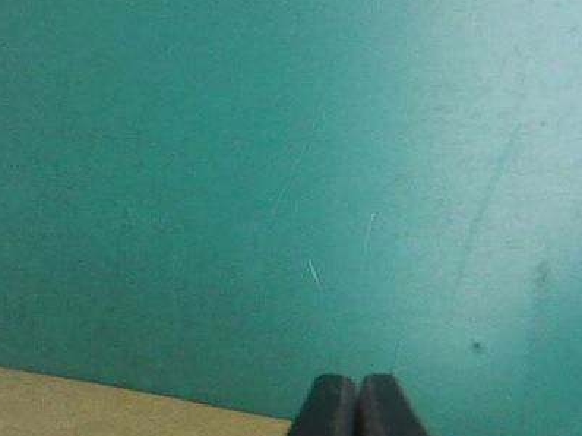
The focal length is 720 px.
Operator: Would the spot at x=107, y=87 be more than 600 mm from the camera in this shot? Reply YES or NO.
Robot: NO.
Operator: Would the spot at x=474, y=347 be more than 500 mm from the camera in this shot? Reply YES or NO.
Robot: NO.
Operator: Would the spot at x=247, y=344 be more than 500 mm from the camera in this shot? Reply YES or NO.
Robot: NO.
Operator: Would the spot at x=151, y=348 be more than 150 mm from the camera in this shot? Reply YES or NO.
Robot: YES.
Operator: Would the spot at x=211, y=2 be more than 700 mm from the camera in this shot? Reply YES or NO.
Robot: NO.
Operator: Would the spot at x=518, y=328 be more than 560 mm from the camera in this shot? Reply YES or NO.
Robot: NO.
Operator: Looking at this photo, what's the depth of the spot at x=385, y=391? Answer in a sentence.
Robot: I'd estimate 109 mm.
